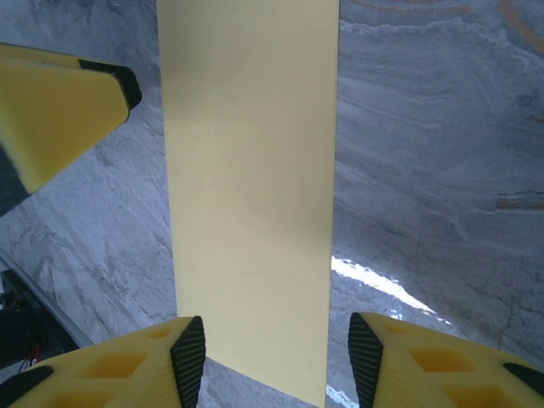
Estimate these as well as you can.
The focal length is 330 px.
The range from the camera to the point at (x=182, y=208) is 18cm.
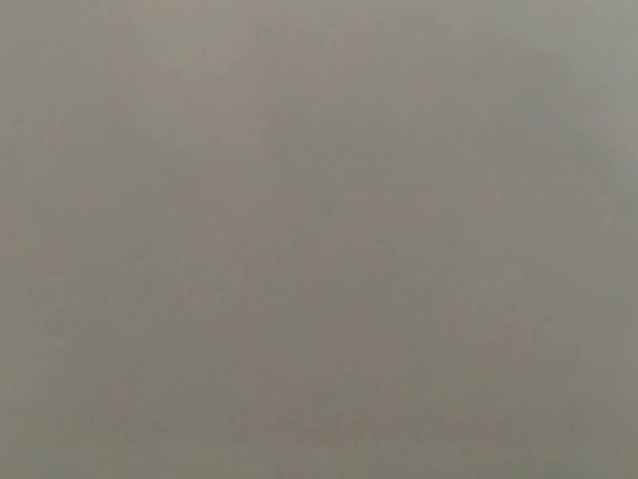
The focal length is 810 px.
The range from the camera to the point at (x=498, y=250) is 9cm.
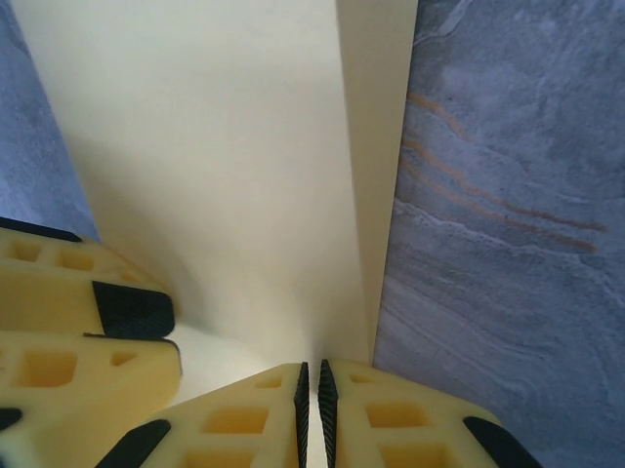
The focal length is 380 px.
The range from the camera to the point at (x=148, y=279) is 12cm.
